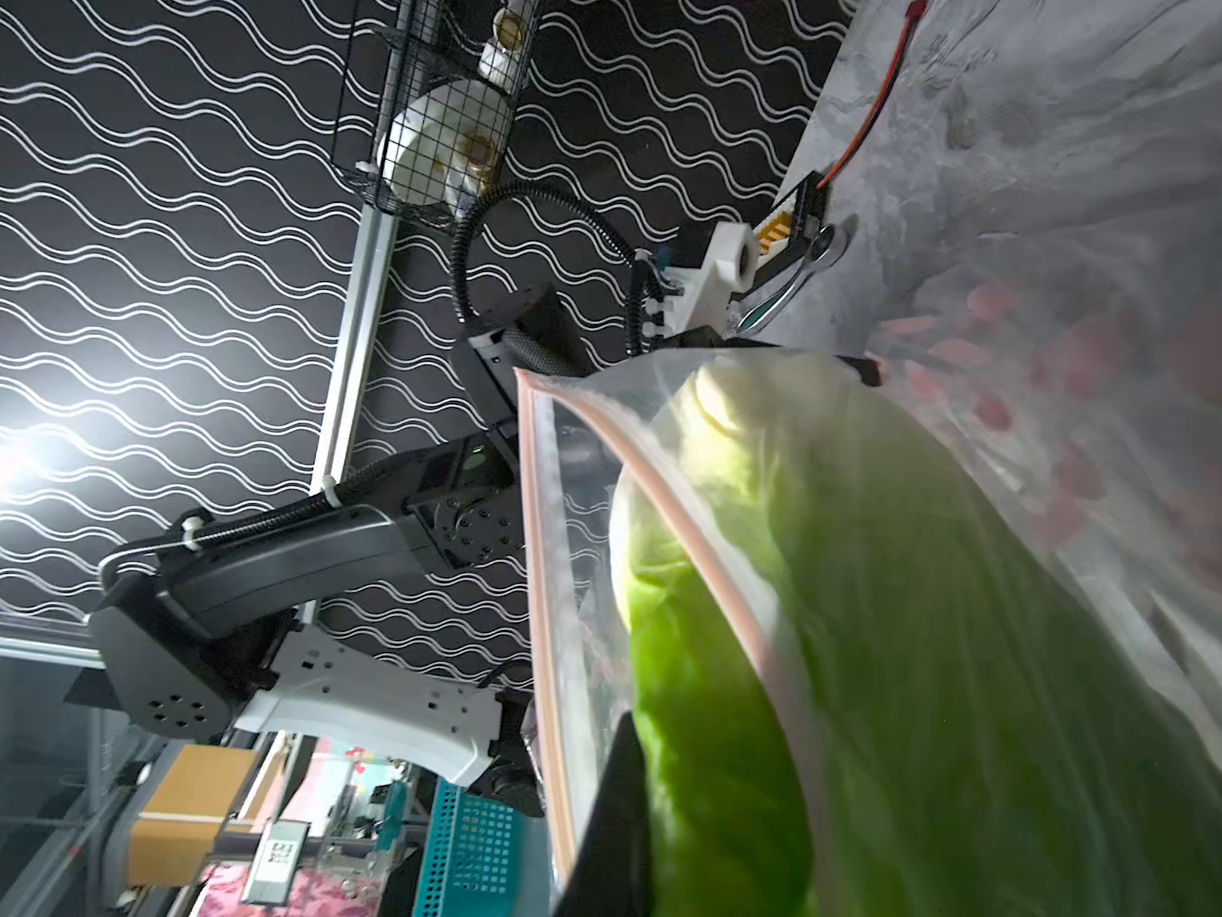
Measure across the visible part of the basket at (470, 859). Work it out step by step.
Real size ≈ 13.5 cm
Opposite edges: (425, 848), (518, 866)
Apparent size = √((518 - 425)² + (866 - 848)²) = 95 px
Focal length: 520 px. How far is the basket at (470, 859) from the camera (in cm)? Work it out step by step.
Distance from the camera = focal length · real size / apparent size = 520 · 13.5 / 95 = 73.9 cm
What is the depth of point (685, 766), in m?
0.07
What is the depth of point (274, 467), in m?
0.65
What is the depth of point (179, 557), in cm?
34.5
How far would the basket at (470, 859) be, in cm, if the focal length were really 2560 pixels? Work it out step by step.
Distance from the camera = focal length · real size / apparent size = 2560 · 13.5 / 95 = 363.8 cm
